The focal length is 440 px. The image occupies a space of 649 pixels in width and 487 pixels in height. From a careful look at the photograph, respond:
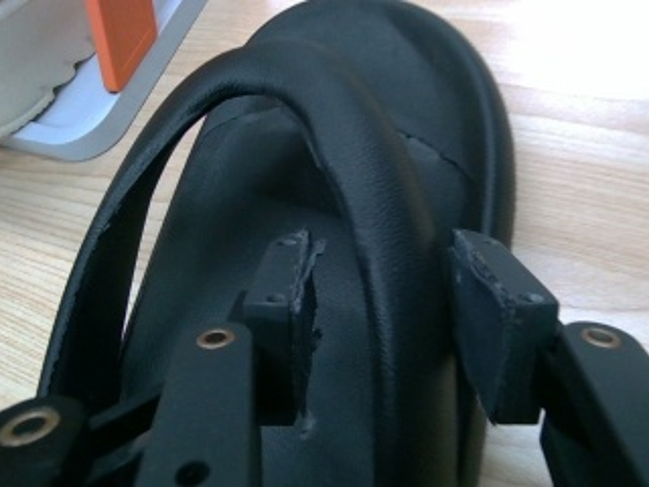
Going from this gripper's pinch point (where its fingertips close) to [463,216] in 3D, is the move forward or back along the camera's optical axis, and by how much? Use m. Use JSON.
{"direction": "forward", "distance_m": 0.020}

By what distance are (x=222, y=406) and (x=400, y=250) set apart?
44 mm

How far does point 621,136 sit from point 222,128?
155 mm

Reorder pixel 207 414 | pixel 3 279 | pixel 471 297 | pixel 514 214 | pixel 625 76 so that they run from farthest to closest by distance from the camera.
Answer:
pixel 3 279
pixel 625 76
pixel 514 214
pixel 471 297
pixel 207 414

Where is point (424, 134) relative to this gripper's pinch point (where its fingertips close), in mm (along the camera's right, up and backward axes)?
(22, 46, -46)

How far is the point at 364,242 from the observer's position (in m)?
0.084

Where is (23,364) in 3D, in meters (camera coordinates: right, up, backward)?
(-0.111, -0.045, -0.168)

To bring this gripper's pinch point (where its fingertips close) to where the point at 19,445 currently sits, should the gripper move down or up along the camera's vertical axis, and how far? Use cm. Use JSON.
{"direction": "down", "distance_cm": 1.8}

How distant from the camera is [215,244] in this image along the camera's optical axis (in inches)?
6.88

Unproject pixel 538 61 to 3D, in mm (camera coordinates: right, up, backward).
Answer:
(85, 72, -170)

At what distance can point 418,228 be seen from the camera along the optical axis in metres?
0.088

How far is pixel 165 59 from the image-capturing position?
0.218 metres

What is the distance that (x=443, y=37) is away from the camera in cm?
16.7

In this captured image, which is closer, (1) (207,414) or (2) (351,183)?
(1) (207,414)

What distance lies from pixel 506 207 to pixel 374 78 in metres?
0.081

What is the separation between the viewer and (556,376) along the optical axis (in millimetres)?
68

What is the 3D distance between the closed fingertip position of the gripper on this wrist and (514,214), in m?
0.054

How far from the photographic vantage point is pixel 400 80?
0.170m

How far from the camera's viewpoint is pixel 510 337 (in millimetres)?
70

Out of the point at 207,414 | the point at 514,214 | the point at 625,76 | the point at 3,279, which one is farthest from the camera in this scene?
the point at 3,279

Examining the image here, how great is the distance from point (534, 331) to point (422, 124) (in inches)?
4.21

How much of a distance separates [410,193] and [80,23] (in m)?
0.197

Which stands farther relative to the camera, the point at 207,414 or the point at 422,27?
the point at 422,27

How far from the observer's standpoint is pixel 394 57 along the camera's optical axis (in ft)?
0.574

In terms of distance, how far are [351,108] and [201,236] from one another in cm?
10.5

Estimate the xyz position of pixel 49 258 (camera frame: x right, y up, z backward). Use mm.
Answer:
(-113, -6, -186)

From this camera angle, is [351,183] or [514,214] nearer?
[351,183]
